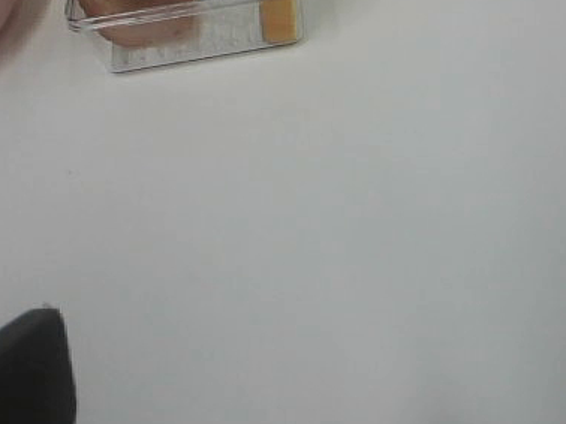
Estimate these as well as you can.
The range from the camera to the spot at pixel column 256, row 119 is 0.422 meters.
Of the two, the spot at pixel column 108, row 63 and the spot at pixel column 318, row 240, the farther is the spot at pixel column 108, row 63.
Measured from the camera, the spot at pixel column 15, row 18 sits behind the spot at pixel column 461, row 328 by 0.158 meters.
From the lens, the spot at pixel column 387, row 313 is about 0.350 meters away.
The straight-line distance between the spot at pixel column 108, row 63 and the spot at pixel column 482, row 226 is 0.240 meters.
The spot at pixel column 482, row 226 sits 0.364 meters from the camera.
